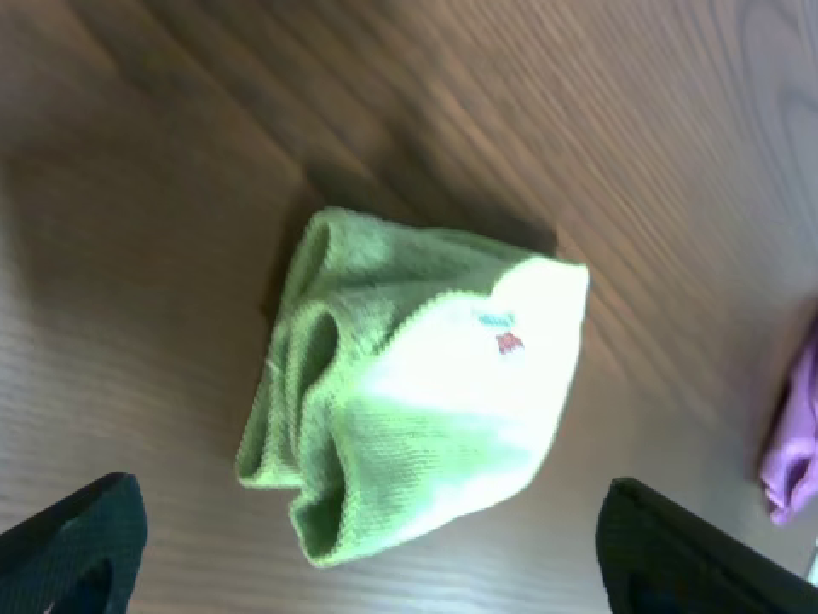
1. How far should the end effector advance along its axis to be level with the cloth @ <426, 333> in m? A rough figure will do.
Estimated 0.08 m.
2. In the photo, does the cloth @ <426, 333> appear to the left of the hand? Answer yes or no.
No
